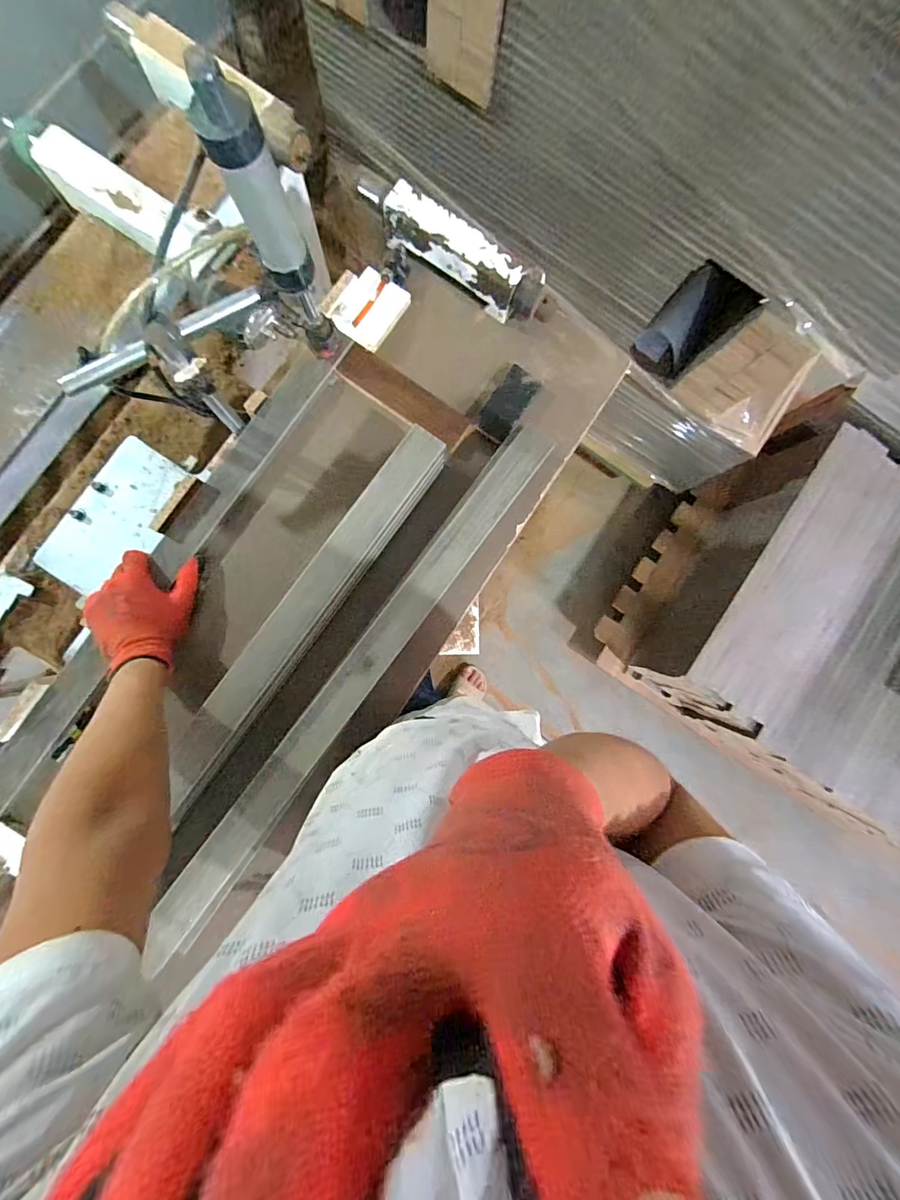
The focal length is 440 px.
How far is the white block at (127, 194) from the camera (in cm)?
57.3
